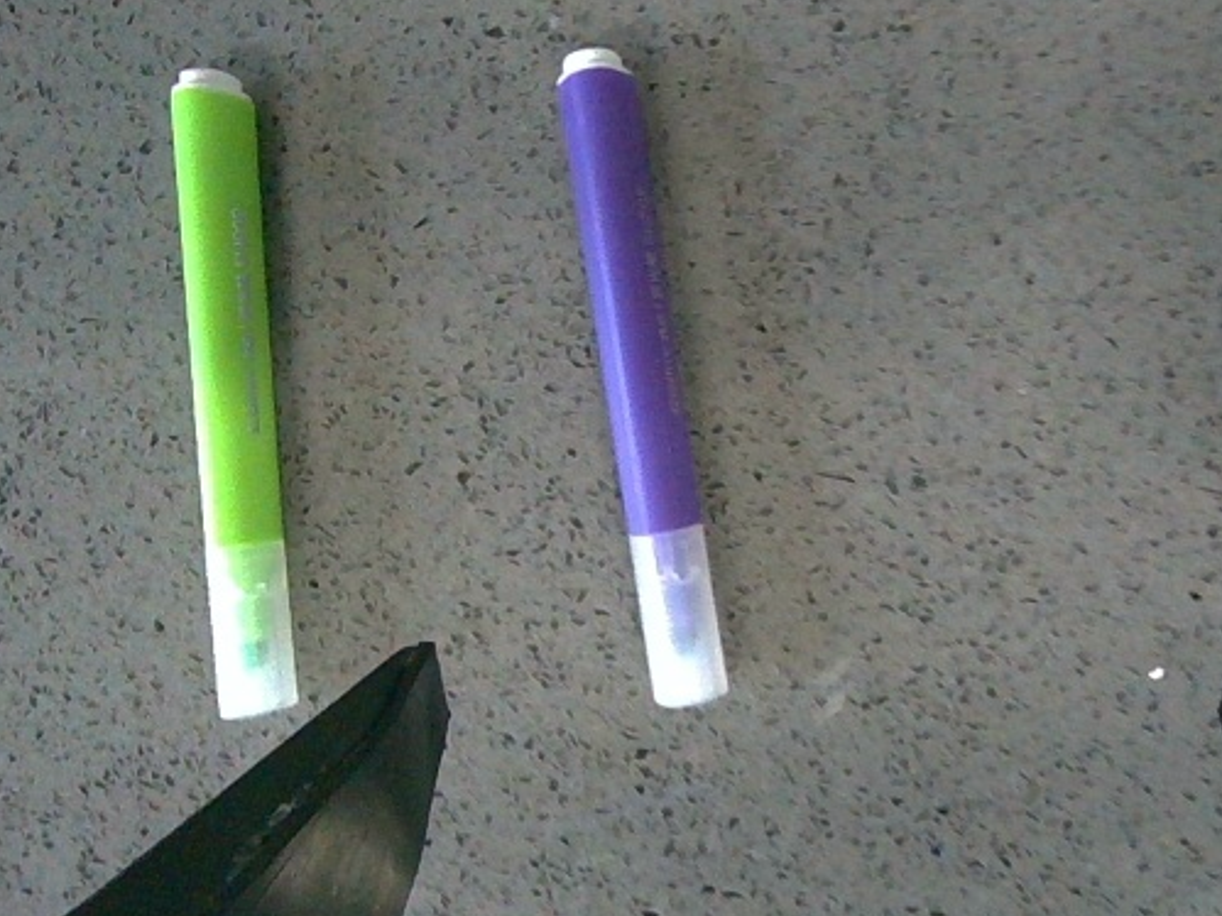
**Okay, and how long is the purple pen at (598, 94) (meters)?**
0.134 m

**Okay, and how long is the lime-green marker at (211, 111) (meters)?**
0.132 m

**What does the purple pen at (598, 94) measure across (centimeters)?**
1.4 cm

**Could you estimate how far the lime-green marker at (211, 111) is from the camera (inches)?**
7.8 in

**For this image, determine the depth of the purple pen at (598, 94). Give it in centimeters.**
19.6 cm

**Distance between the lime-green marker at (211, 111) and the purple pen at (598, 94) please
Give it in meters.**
0.080 m

